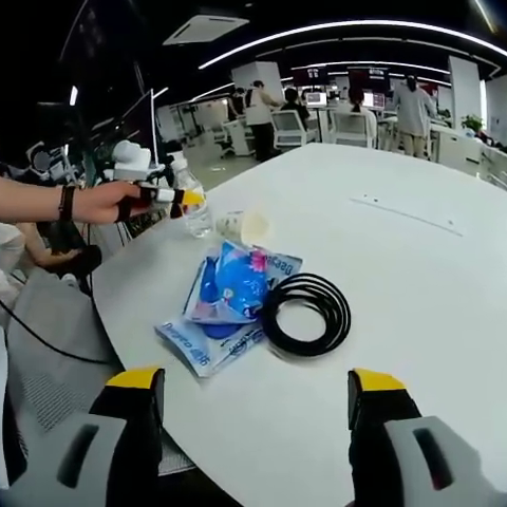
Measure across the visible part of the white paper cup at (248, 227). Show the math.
True span ~ 10.3 cm
Edge pixels: (216, 227), (268, 227)
Span in pixels = 268 - 216 = 52 px
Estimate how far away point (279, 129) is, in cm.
265.7
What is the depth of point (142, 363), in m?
0.268
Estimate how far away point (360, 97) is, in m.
1.688
